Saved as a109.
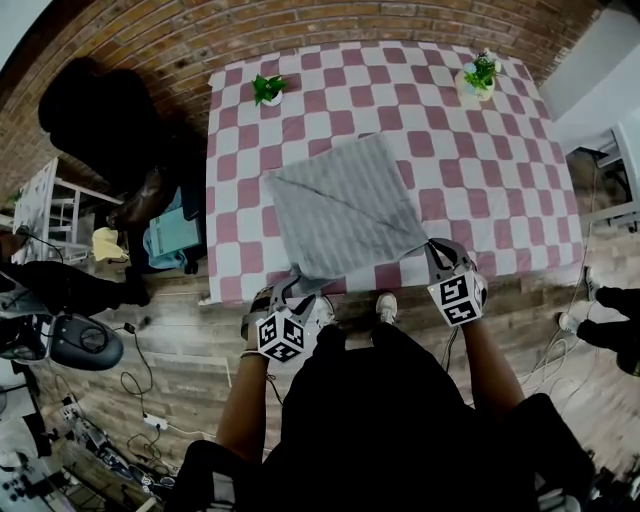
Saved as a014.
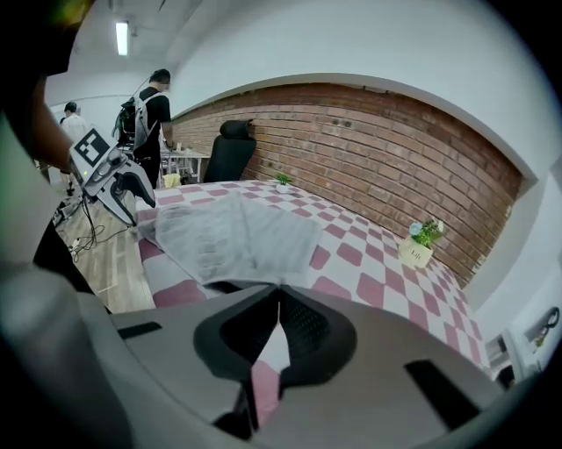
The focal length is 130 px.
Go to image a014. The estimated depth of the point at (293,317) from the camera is 66 millimetres.
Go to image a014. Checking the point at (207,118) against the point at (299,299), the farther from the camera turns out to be the point at (207,118).
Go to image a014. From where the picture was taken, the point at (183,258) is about 194 millimetres away.
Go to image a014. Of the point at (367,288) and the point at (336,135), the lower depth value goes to the point at (367,288).
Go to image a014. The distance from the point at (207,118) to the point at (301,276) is 2082 millimetres.
